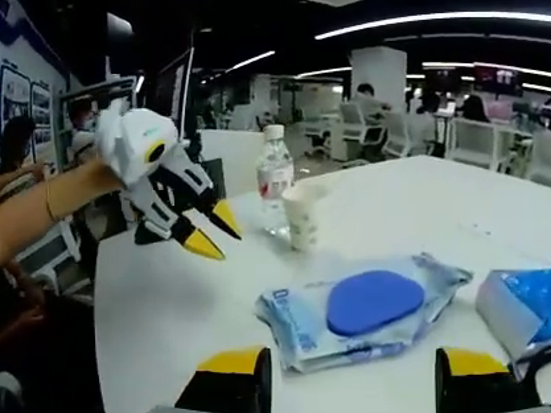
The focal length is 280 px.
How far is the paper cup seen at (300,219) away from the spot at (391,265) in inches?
5.5 in.
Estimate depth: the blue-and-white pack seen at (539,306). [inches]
6.1 in.
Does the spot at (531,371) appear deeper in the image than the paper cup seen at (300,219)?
Nope.
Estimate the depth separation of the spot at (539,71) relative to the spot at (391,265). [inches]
103.1 in.
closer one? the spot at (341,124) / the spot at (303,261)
The spot at (303,261).
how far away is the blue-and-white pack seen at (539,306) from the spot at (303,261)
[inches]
11.9 in.
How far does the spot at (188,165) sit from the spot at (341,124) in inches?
151.5 in.
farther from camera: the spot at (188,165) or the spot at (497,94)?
The spot at (497,94).
